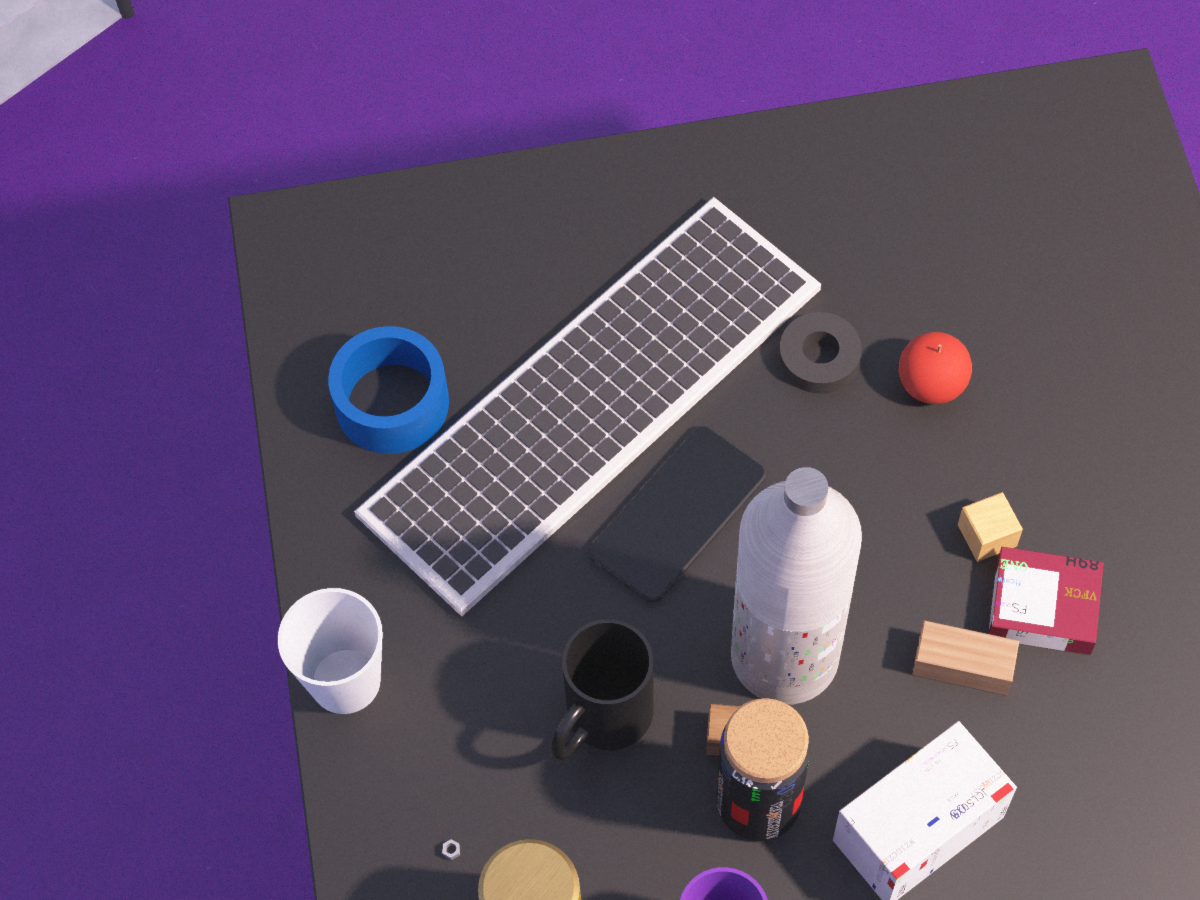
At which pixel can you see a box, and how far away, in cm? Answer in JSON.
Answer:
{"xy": [923, 813], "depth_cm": 170.8}

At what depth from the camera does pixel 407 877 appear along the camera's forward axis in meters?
1.774

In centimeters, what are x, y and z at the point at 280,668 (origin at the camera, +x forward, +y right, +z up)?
(279.1, -39.1, -26.8)

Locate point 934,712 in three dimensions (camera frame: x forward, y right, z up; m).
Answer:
(1.824, 0.268, -0.210)

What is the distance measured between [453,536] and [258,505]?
105.3cm

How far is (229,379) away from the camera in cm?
297.5

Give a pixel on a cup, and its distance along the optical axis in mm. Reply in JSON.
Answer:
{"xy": [334, 648], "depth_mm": 1852}

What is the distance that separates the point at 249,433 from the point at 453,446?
1067mm

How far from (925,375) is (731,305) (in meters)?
0.185

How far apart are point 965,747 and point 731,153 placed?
0.621 metres

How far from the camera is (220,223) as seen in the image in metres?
3.084

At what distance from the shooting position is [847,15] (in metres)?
3.215

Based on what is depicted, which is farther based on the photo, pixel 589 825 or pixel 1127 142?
pixel 1127 142

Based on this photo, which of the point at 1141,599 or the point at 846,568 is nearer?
the point at 846,568

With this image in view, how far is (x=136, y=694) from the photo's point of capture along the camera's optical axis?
9.123 feet

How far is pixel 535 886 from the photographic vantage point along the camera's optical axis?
1656 millimetres

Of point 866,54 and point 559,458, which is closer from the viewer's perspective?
point 559,458

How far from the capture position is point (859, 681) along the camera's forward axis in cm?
183.8

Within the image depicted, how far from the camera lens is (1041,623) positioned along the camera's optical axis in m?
1.827
